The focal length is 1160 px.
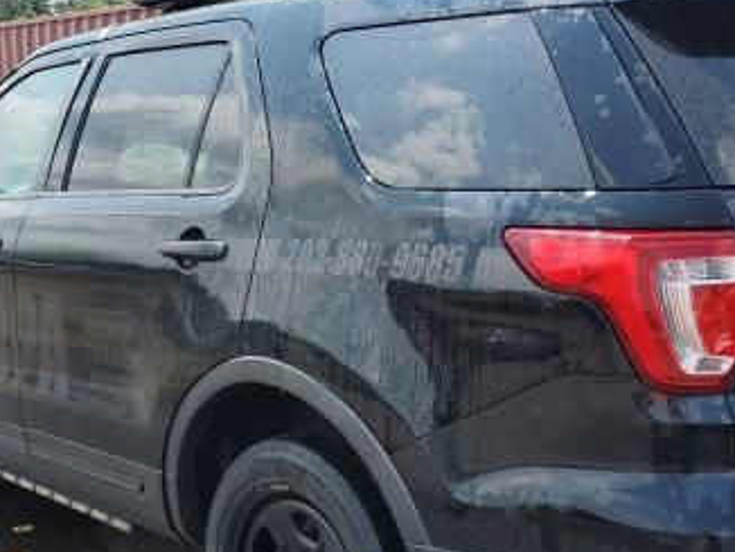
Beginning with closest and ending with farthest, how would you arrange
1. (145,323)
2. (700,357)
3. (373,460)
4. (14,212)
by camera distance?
1. (700,357)
2. (373,460)
3. (145,323)
4. (14,212)

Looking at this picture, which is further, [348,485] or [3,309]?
[3,309]

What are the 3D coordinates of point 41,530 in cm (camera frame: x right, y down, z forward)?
(-136, 106, 480)

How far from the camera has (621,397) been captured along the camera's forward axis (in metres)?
2.30

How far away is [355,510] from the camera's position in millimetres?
2779

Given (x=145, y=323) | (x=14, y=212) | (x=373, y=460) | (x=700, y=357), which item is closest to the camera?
(x=700, y=357)

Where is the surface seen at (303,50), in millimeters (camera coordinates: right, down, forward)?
(-169, -596, 3135)

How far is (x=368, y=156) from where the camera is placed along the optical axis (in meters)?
2.86

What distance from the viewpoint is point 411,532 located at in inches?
104

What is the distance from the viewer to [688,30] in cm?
256

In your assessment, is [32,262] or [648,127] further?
[32,262]

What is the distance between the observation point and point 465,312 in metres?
2.52

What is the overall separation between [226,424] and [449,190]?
1.07 metres

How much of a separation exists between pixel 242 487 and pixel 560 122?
132 centimetres

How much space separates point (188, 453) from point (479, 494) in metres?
1.11

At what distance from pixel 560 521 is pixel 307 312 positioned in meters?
0.86

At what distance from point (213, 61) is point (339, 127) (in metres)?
0.67

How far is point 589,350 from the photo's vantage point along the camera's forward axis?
92.0 inches

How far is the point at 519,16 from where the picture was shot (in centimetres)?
266

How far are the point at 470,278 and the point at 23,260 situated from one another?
199 centimetres

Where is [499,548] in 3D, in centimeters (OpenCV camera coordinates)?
(29, 59, 248)

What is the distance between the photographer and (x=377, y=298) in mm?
2708

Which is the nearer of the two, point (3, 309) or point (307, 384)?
point (307, 384)
